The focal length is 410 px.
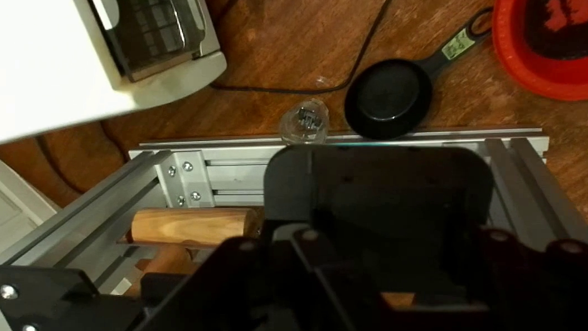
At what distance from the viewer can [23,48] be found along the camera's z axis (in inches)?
11.48

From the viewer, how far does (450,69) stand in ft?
1.390

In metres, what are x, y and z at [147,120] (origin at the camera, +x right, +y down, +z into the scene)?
(-0.188, -0.058, 0.532)

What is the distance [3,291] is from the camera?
306 mm

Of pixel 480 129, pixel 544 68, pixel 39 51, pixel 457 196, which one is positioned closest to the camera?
pixel 457 196

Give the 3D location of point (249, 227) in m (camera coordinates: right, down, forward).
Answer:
(-0.040, 0.056, 0.368)

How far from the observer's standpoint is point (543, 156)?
439 mm

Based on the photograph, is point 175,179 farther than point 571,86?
Yes

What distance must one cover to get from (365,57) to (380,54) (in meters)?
0.017

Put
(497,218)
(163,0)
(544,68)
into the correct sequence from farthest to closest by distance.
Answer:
1. (163,0)
2. (544,68)
3. (497,218)

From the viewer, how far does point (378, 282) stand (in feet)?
0.502

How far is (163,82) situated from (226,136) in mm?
189

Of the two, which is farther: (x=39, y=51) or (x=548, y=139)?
(x=548, y=139)

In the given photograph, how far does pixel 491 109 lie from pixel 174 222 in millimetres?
343

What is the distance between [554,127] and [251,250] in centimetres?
42.6

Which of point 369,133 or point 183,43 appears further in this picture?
point 369,133

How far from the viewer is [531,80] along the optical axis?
1.206 ft

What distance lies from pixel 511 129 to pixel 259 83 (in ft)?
0.910

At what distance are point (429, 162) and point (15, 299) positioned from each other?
1.051 feet

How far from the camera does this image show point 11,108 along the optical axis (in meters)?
0.317

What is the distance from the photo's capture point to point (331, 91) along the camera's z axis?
1.511 feet

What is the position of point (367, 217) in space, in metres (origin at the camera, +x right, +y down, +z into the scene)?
(0.027, 0.019, 0.148)

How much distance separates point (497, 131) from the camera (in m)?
0.417
